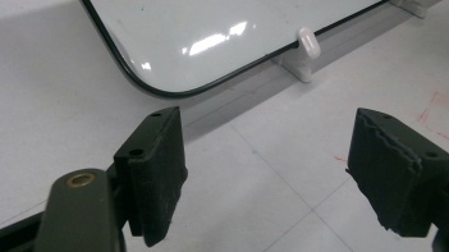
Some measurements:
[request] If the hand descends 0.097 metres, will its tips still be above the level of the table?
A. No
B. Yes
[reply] A.
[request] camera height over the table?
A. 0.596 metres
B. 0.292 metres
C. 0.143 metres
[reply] C.
